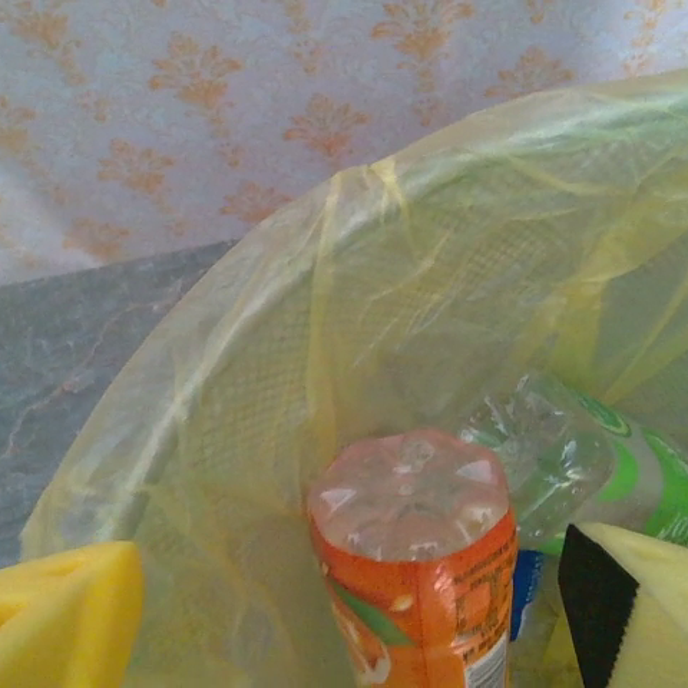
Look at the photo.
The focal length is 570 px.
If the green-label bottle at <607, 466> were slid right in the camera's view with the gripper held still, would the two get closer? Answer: no
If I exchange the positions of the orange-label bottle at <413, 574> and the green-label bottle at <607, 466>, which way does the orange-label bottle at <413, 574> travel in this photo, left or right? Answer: right
